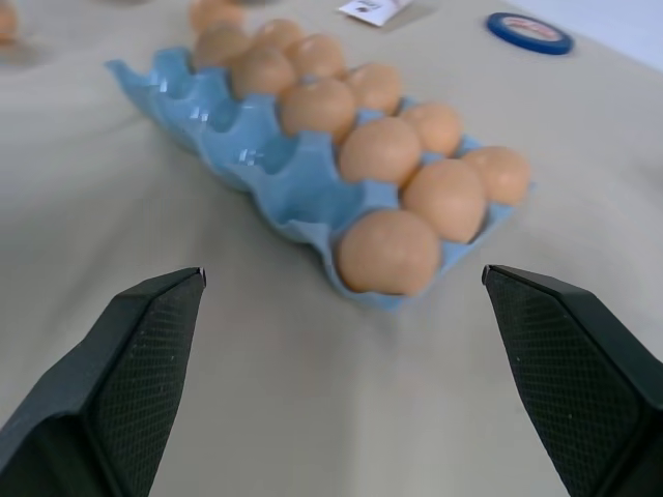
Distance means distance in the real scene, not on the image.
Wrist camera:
The spot at pixel 289,83 to the spot at pixel 445,134, how far? Answer in a sentence.
Answer: Going straight from the spot at pixel 289,83 to the spot at pixel 445,134 covers 0.107 meters.
Distance of the spot at pixel 445,134 from the lens? Answer in a sentence.
Answer: The estimated depth of the spot at pixel 445,134 from the camera is 0.258 meters.
Quick one: depth of the spot at pixel 299,90? Answer in a sentence.
Answer: The range from the camera to the spot at pixel 299,90 is 0.259 meters.
Could you tell me how far apart the spot at pixel 299,90 and the spot at pixel 144,361 really are? Answer in a sentence.
Answer: The segment joining the spot at pixel 299,90 and the spot at pixel 144,361 has a length of 0.225 meters.
Is the spot at pixel 289,83 at a shallower depth than the spot at pixel 144,361?
Answer: no
